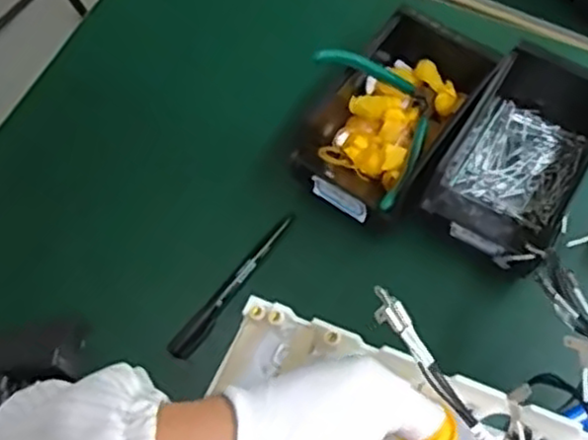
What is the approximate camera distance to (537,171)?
0.61 m

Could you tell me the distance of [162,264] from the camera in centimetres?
77.9

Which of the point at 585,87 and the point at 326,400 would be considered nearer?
the point at 326,400

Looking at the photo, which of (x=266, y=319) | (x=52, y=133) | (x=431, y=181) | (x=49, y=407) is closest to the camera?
(x=49, y=407)

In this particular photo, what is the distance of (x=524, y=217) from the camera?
0.59 m

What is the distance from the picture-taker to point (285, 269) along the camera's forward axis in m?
0.59

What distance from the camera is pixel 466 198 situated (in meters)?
0.61

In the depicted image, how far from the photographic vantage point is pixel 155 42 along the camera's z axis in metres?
0.73

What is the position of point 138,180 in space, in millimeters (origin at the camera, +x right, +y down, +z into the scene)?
(-163, -43, 771)

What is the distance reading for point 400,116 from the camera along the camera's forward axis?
62.0 cm

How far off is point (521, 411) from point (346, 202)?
0.835 ft

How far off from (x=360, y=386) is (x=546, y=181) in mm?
363

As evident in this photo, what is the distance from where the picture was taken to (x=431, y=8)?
742 mm

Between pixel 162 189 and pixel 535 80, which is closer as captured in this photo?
pixel 535 80

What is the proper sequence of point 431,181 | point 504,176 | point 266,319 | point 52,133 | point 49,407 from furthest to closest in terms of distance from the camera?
point 52,133 → point 504,176 → point 431,181 → point 266,319 → point 49,407

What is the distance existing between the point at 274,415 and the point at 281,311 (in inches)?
4.45

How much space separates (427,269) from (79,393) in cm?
35.4

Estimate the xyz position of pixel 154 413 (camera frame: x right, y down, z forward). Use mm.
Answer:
(-56, 79, 294)

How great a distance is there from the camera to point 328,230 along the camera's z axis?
59.7 centimetres

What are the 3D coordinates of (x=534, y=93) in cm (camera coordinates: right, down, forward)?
(22.6, -11.9, 63.9)

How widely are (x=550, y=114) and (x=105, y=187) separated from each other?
0.46 metres

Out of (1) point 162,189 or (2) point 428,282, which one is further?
(1) point 162,189

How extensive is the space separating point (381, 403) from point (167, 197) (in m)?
0.51
